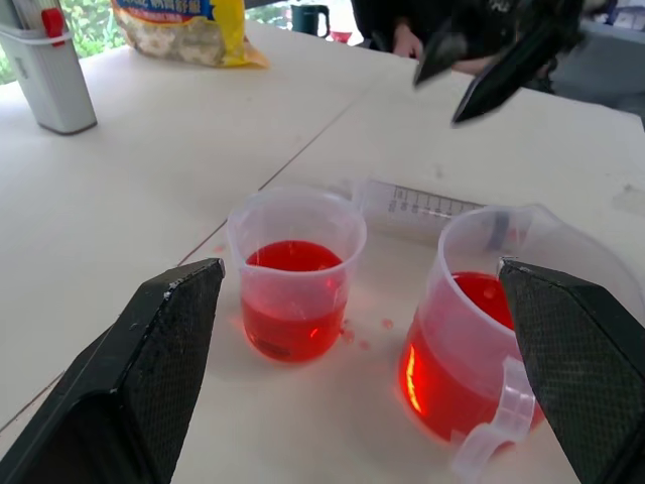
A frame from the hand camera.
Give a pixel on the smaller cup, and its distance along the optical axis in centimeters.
(x=294, y=273), 19.5 centimetres
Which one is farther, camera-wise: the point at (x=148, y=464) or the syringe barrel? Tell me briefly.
It would be the syringe barrel.
